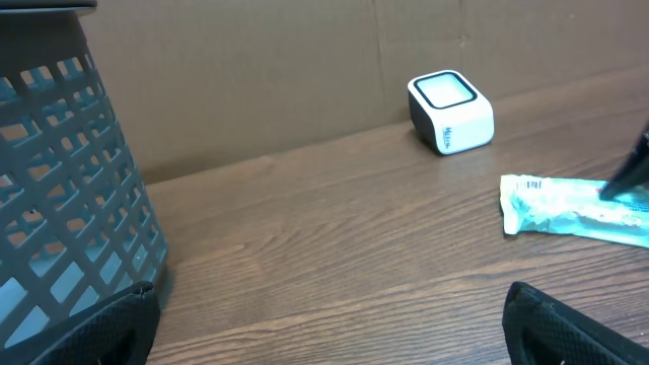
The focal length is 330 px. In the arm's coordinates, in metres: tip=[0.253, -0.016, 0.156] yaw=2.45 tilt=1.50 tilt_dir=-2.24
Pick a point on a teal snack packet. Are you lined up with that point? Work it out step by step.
Teal snack packet: pixel (551, 206)
Spot straight below the gripper: below the image
Error right in the image ≈ 0.189 m
Error up in the image ≈ 0.192 m
Image right, in the arm's axes = (cos(yaw), sin(yaw)) = (cos(2.45), sin(2.45)) = (-0.770, 0.638)
Image up, in the arm's axes = (-sin(yaw), cos(yaw)) = (-0.638, -0.770)
Move = error right × image right + error up × image up = 0.189 × (-0.770, 0.638) + 0.192 × (-0.638, -0.770) = (-0.268, -0.027) m
Goal = tip + move = (0.253, -0.016) + (-0.268, -0.027) = (-0.015, -0.043) m
Distance to move = √((-0.268)² + (-0.027)²) = 0.269 m
Lined up (within 0.02 m)? 0.269 ≥ 0.02, so no
